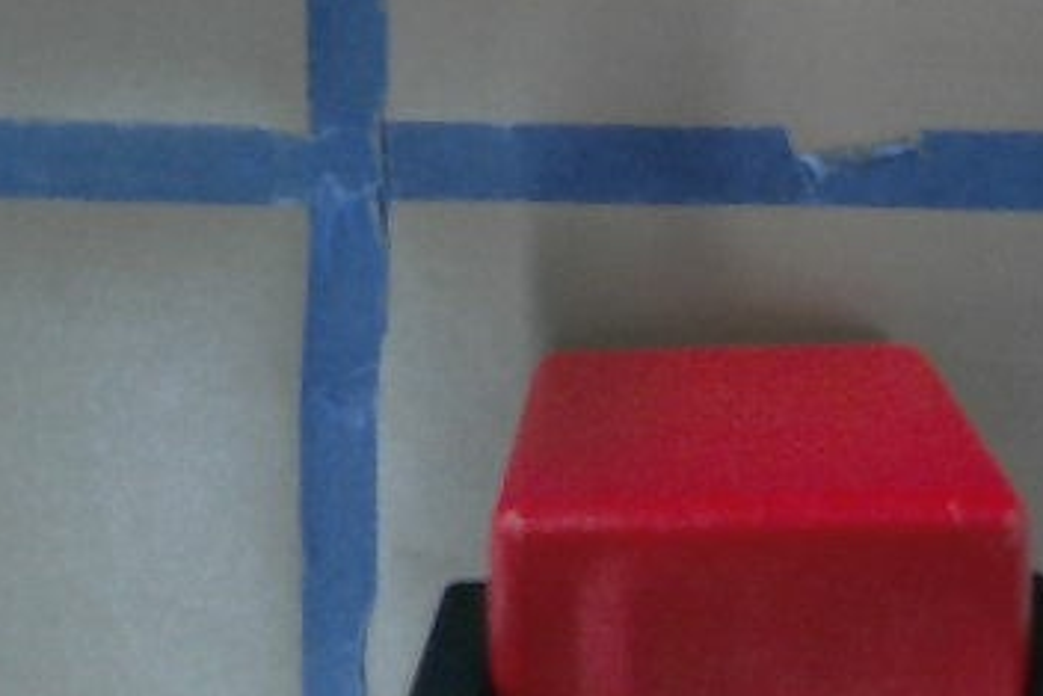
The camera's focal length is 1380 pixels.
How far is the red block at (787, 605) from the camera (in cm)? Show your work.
Physical span ≈ 4.8 cm
Endpoints: (493, 605), (1026, 605)
Apparent span = 1026 − 493 = 533 px
Distance = focal length × physical span ÷ apparent span = 1380 × 4.8 ÷ 533 = 12.4 cm
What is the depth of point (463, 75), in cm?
16.9
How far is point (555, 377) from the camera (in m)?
0.164
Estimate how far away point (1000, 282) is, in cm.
17.2
